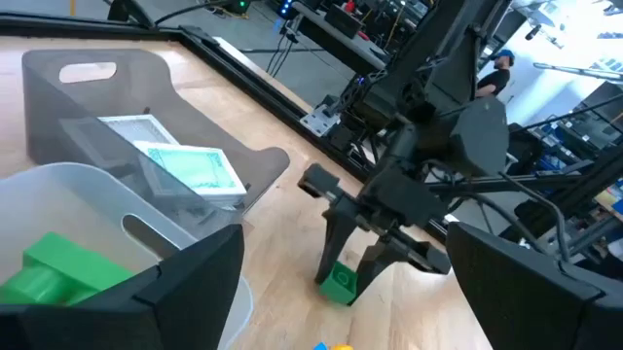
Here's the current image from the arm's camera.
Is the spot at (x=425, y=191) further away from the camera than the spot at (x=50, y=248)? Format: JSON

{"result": true}

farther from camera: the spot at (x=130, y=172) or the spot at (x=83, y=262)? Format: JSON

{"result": "spot at (x=130, y=172)"}

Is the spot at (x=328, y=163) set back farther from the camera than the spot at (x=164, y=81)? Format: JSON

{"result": true}

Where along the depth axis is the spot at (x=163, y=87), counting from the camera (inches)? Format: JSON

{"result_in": 13.7}

